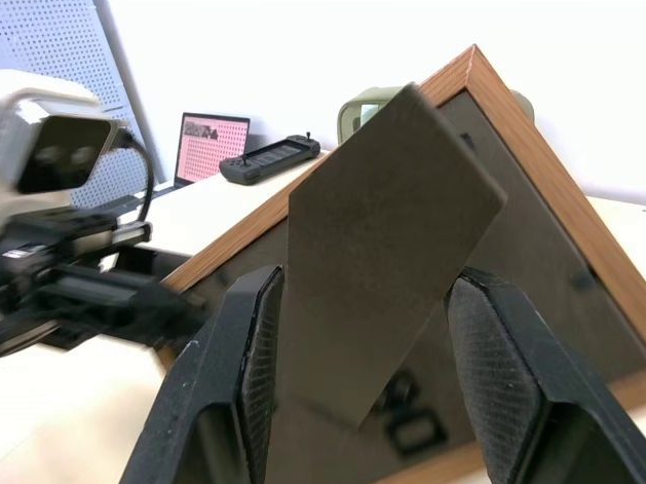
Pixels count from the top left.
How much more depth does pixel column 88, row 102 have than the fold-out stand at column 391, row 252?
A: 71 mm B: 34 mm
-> A: 71 mm
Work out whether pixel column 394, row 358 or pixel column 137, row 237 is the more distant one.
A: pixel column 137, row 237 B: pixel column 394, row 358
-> A: pixel column 137, row 237
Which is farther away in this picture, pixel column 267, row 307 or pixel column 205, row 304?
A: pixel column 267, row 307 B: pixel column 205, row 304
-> B: pixel column 205, row 304
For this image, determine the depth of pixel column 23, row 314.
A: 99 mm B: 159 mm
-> B: 159 mm
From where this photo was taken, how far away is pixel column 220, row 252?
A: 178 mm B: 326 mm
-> A: 178 mm
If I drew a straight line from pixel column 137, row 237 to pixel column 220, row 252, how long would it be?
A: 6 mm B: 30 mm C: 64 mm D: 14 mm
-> C: 64 mm
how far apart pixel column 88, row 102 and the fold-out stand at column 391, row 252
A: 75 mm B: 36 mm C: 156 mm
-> C: 156 mm
